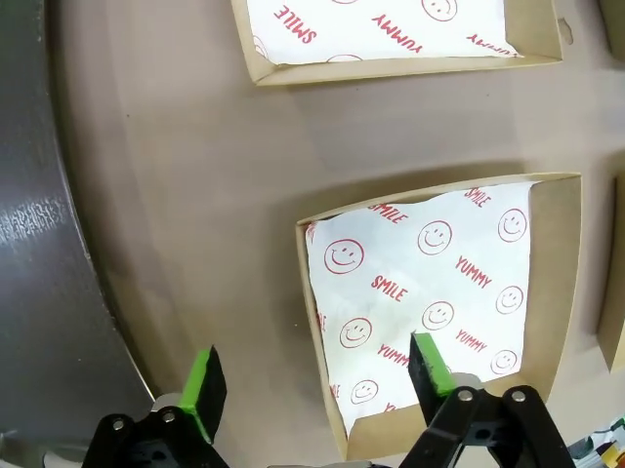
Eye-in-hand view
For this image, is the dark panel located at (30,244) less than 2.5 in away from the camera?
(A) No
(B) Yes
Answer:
A
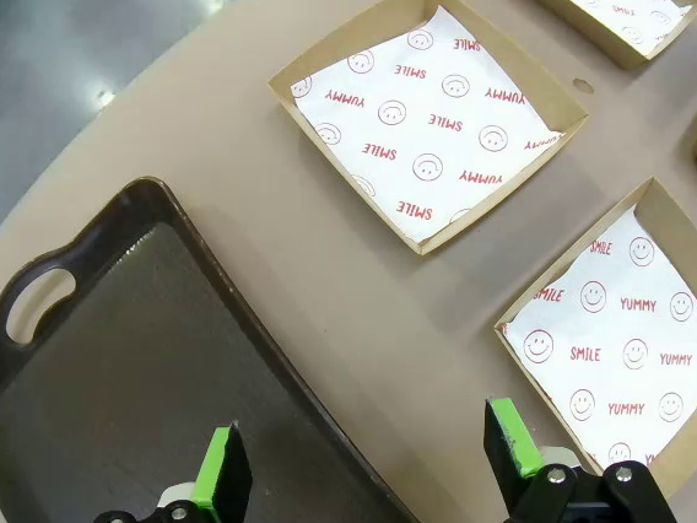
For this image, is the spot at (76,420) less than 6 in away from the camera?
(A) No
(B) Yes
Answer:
A
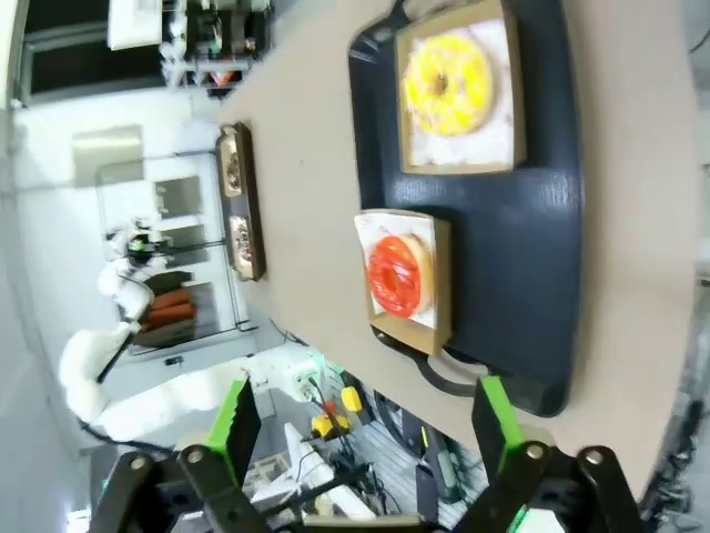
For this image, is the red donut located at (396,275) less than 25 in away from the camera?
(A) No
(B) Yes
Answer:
B
